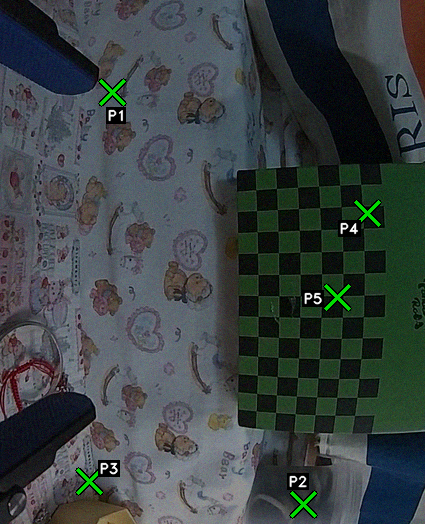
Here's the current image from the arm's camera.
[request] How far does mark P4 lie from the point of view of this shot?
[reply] ~19.4 centimeters
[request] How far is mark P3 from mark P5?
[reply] ~27.4 centimeters
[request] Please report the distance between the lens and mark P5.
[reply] ~20.2 centimeters
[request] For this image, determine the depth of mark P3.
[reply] ~27.1 centimeters
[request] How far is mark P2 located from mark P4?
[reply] ~25.5 centimeters
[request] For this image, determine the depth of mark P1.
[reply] ~26.8 centimeters
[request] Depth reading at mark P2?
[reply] ~25.5 centimeters
